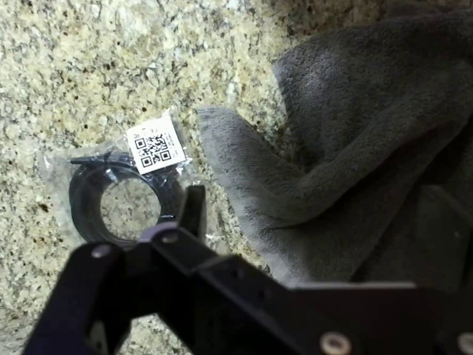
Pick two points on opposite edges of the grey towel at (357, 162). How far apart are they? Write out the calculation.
True size ≈ 24.3 cm
Endpoints: (354, 273), (361, 26)
Size in the image = sqrt((361 - 354)^2 + (273 - 26)^2) = 247 px
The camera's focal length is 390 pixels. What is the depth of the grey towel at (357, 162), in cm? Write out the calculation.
Distance from the camera = focal length * true size / size in the image = 390 * 24.3 / 247 = 38.4 cm
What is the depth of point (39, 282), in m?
0.508
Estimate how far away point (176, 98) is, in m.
0.422
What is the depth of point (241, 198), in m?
0.411
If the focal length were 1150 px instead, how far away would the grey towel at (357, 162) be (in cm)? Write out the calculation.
Distance from the camera = focal length * true size / size in the image = 1150 * 24.3 / 247 = 113.1 cm
